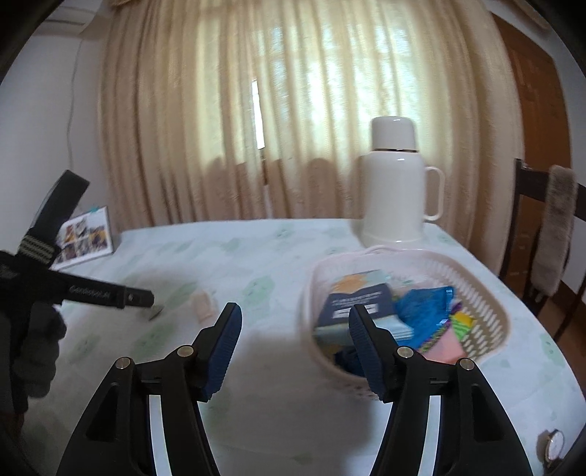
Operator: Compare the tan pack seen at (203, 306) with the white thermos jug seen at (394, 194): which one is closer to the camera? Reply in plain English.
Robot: In this photo, of the tan pack seen at (203, 306) and the white thermos jug seen at (394, 194), the one closer to the camera is the tan pack.
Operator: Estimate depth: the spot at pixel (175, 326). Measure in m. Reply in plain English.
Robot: The distance from the camera to the spot at pixel (175, 326) is 0.25m.
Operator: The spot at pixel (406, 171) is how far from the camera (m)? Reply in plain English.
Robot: The camera sees the spot at pixel (406, 171) at a depth of 0.32m.
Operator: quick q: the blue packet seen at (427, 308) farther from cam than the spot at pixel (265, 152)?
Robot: No.
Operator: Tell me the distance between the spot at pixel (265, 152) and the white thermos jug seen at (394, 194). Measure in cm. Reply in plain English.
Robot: distance from the spot at pixel (265, 152) to the white thermos jug seen at (394, 194) is roughly 69cm
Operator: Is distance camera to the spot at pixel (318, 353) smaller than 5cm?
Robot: No.
